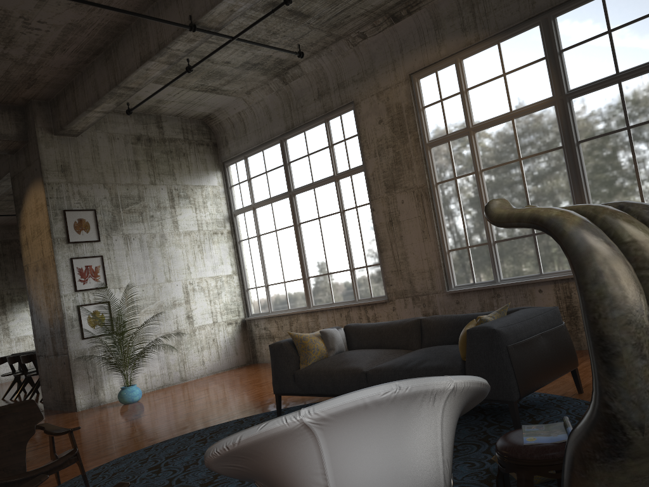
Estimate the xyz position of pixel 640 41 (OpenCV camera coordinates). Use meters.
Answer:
(3.67, -2.55, 6.52)

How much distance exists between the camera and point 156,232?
35.3 feet

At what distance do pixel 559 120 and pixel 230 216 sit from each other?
7.03 m

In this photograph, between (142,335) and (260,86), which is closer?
(142,335)

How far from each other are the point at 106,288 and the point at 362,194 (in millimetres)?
4781

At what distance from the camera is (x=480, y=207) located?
8.08 meters

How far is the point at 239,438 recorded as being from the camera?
1713 mm

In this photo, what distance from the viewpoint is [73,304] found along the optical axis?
945 centimetres

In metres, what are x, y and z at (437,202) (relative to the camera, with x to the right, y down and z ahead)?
(1.72, -0.90, 8.52)

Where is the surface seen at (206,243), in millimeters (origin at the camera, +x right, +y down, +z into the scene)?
(-2426, -379, 11530)

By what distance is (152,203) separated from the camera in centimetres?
1079

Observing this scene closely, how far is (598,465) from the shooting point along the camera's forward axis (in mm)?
1208

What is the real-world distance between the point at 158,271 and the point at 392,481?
31.5ft

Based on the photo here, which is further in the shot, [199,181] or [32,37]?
[199,181]

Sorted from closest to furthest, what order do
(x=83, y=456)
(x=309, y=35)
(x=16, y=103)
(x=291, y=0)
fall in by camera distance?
(x=83, y=456)
(x=291, y=0)
(x=309, y=35)
(x=16, y=103)

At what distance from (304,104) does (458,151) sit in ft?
10.8

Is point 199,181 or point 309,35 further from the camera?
point 199,181

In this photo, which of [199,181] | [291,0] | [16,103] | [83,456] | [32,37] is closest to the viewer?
[83,456]

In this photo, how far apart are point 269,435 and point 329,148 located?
8640 mm

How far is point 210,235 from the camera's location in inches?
458

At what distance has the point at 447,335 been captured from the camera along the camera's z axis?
220 inches

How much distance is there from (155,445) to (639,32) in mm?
7134

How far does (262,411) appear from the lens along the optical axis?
6.75 m
